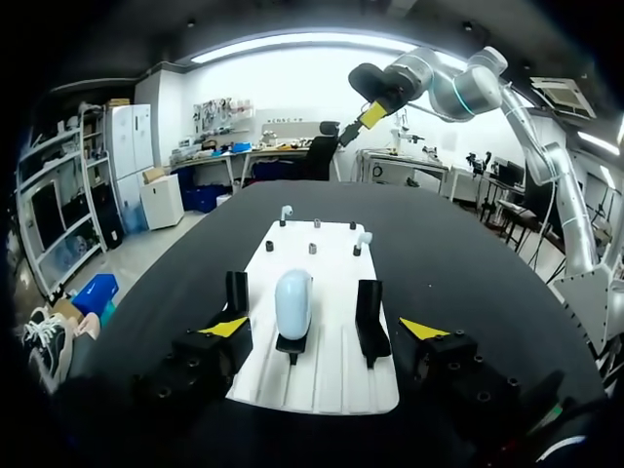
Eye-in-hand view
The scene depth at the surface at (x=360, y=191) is 587 millimeters.
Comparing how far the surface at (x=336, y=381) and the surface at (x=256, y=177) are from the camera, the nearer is the surface at (x=336, y=381).
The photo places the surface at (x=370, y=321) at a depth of 158 millimeters.
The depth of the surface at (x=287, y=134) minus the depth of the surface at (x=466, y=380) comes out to 2656 millimeters.
